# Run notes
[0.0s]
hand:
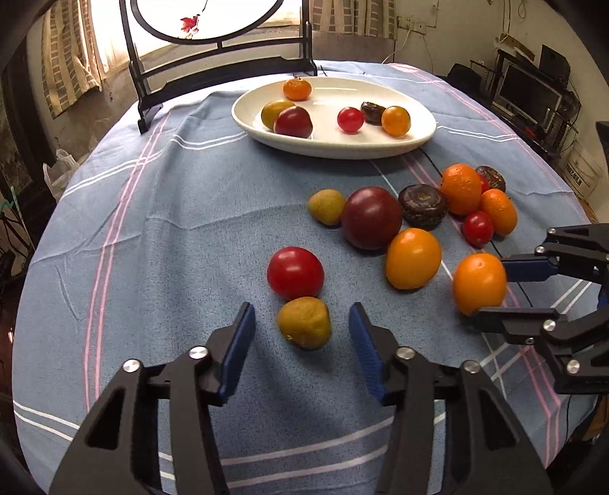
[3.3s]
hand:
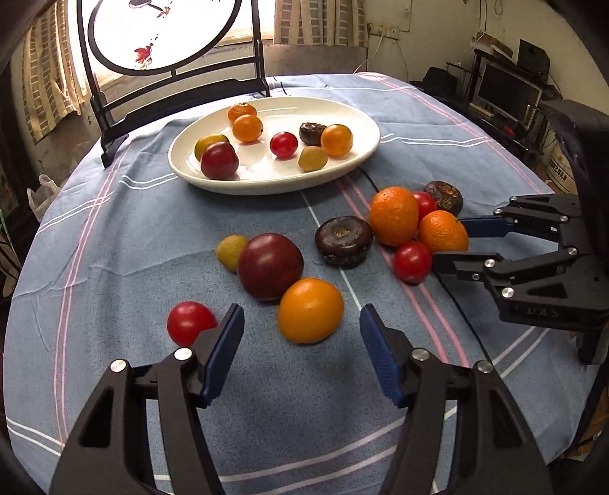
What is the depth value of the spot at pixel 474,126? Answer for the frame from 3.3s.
It's 34.2 centimeters away.
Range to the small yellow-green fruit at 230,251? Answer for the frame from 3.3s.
That's 15.4 centimeters.
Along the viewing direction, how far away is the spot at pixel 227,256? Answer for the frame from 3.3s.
Somewhere near 15.5 centimeters.
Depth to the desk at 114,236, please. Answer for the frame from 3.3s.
Looks like 17.9 centimeters.
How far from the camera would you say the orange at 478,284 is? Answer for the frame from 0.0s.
Around 9.9 centimeters.
